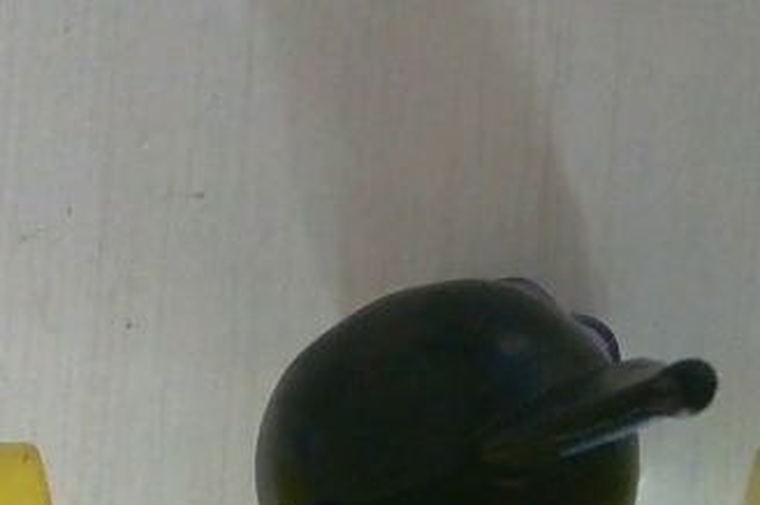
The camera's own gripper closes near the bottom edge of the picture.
<question>Is the fingertip distance to the dark figurine shorter than 0.4 inches?
A) Yes
B) No</question>
<answer>B)</answer>
